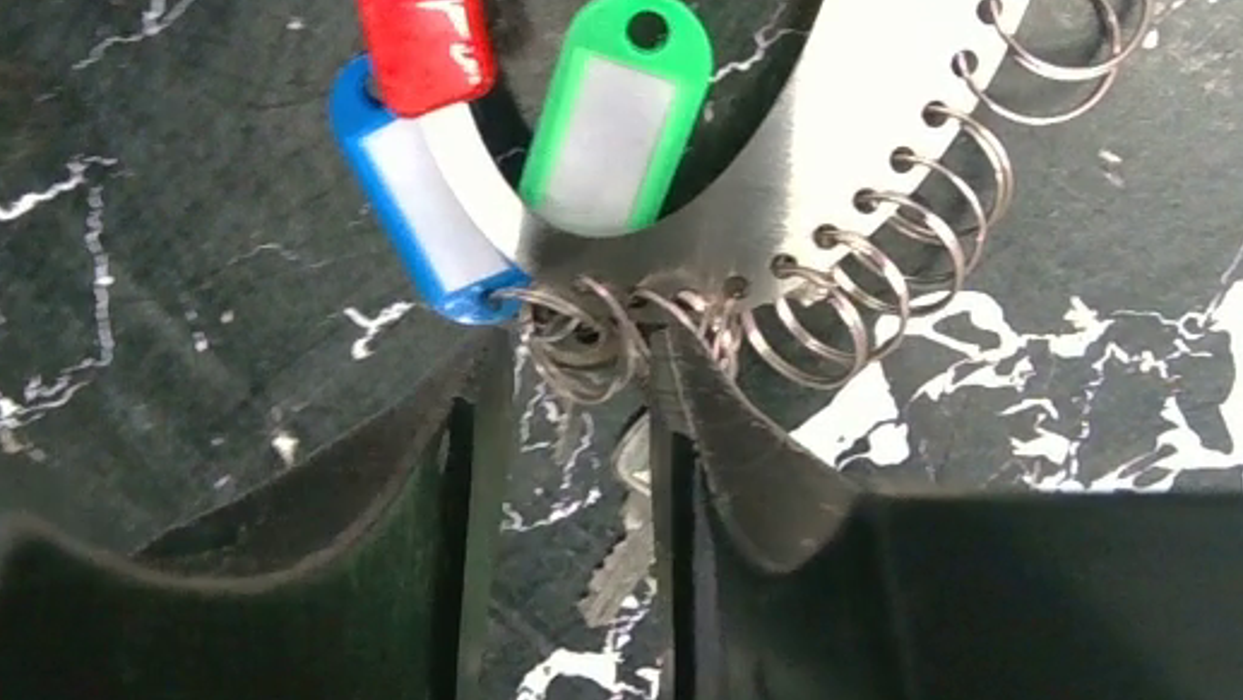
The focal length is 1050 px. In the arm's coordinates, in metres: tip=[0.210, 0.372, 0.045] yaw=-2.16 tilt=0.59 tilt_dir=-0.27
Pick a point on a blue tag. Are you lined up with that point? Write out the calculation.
Blue tag: at (453, 263)
Going straight down, the gripper lands at: (604, 296)
Offset right in the image ≈ -0.025 m
Offset up in the image ≈ 0.004 m
Image right, in the arm's axes = (cos(yaw), sin(yaw)) = (cos(-2.16), sin(-2.16)) = (-0.556, -0.831)
Image up, in the arm's axes = (-sin(yaw), cos(yaw)) = (0.831, -0.556)
Move = offset right × image right + offset up × image up = -0.025 × (-0.556, -0.831) + 0.004 × (0.831, -0.556) = (0.017, 0.019) m
New position = tip + move = (0.210, 0.372) + (0.017, 0.019) = (0.227, 0.391) m
Length of the move = √(0.017² + 0.019²) = 0.025 m
Lined up (within 0.02 m)? 0.025 ≥ 0.02, so no
